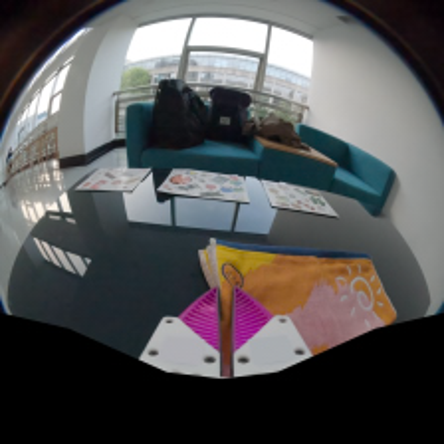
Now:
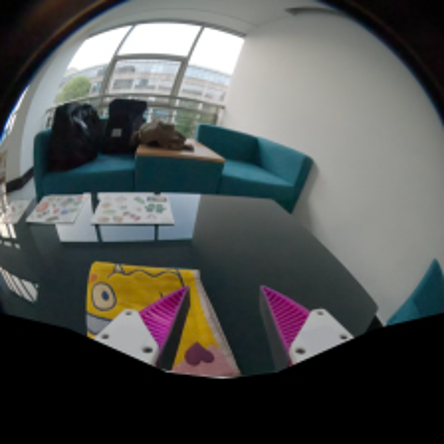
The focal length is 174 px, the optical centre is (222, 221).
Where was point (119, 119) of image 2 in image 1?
[227, 108]
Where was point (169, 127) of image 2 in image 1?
[290, 125]
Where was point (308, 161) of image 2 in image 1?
[392, 174]
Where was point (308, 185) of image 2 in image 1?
[391, 196]
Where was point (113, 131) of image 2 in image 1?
[221, 119]
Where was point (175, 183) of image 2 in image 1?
[296, 179]
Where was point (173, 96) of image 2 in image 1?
[259, 92]
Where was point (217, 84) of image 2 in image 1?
[298, 84]
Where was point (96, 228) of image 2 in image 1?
[282, 212]
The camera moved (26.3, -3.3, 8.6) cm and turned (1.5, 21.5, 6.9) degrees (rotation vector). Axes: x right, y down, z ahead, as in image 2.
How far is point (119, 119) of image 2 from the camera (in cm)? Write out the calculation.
Match in image 1: (227, 108)
Lens distortion: too large to triangulate
Depth ≈ 87.7 cm
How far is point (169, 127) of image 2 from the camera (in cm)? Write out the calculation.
Match in image 1: (290, 125)
Lens distortion: too large to triangulate
Depth ≈ 78.6 cm
